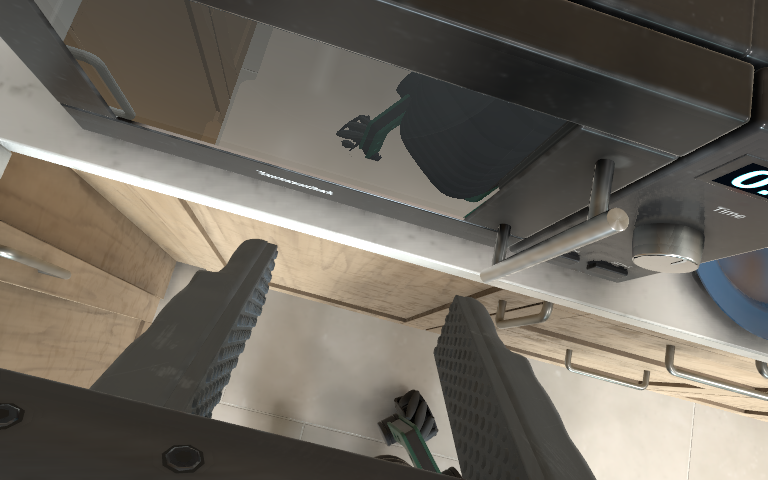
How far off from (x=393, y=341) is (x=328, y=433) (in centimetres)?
27.2

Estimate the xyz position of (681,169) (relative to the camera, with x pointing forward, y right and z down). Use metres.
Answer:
(0.276, 0.151, -0.036)

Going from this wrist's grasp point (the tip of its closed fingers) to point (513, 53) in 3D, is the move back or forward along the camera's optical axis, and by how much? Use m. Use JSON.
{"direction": "forward", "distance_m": 0.036}

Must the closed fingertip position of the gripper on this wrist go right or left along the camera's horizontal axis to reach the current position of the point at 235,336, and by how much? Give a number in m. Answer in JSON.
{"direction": "left", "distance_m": 0.025}

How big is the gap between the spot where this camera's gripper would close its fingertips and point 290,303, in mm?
1206

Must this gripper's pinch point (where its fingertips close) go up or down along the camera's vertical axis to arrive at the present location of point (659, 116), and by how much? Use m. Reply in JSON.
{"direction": "up", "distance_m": 0.075}

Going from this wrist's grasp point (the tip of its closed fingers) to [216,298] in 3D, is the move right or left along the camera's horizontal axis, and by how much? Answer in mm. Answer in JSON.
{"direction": "left", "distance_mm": 30}

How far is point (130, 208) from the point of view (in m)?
0.85

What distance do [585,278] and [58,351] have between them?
72.1 cm

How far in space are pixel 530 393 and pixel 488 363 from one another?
0.01 meters

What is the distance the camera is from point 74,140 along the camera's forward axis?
46.0cm

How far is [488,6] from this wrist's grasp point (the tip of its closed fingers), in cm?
12.8

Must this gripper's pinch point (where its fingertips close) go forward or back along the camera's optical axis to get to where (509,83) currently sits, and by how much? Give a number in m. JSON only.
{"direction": "forward", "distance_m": 0.056}

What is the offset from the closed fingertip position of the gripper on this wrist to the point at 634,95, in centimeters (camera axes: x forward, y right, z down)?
(4.3, 11.4, -8.1)

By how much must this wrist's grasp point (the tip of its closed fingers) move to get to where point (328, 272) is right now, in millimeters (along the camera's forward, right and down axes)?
(718, -84, 33)

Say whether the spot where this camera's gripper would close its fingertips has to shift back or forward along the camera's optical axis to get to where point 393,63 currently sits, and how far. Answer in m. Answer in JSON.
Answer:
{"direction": "forward", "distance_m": 0.063}

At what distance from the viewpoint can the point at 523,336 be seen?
3.266ft

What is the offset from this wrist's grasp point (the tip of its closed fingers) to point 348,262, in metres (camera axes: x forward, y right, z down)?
(0.598, -0.043, 0.012)

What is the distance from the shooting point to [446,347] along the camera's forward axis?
0.578 ft

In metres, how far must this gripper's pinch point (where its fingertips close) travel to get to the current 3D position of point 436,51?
0.12
